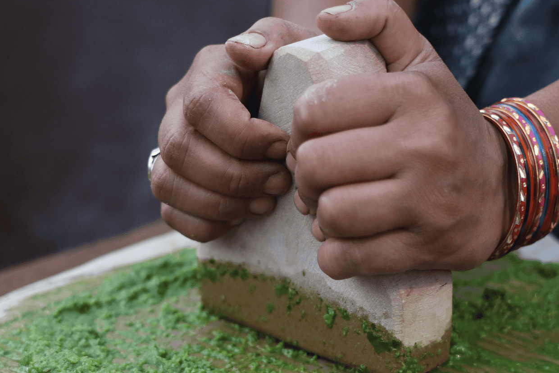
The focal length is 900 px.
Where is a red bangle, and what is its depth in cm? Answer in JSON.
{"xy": [529, 172], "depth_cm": 36.3}
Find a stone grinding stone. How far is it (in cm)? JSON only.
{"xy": [297, 255], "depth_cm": 40.0}
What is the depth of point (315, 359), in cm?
40.6
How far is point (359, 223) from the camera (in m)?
0.336
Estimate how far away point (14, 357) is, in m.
0.410
